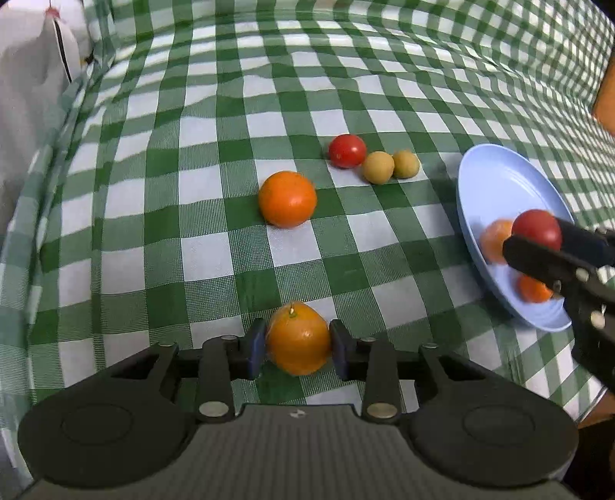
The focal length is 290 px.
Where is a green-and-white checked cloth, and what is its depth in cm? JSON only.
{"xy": [139, 238], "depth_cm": 18.3}
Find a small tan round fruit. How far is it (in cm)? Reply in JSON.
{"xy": [379, 164], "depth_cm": 22.2}
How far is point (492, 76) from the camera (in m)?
0.351
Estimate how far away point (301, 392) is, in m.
0.161
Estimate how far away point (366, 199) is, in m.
0.227
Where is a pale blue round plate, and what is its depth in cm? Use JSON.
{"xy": [498, 184], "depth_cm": 24.7}
